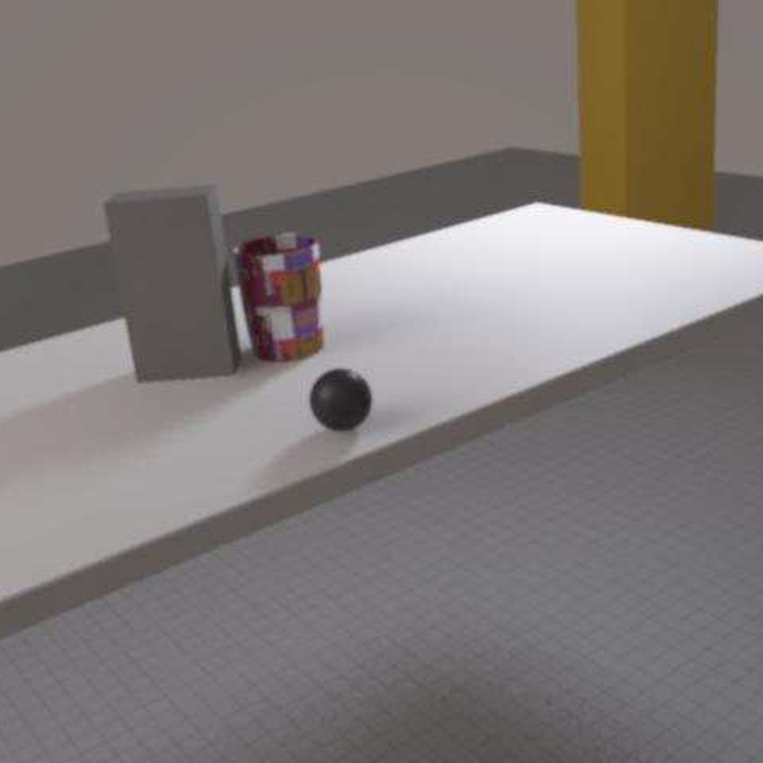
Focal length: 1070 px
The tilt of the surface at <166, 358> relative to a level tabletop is 90 deg.
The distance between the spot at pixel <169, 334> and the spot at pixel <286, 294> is 5.0 inches.
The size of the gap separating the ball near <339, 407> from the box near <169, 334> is 6.7 inches.
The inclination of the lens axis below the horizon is 22 deg.
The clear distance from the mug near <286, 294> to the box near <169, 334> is 0.3 inches.
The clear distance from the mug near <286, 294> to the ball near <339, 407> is 6.5 inches.
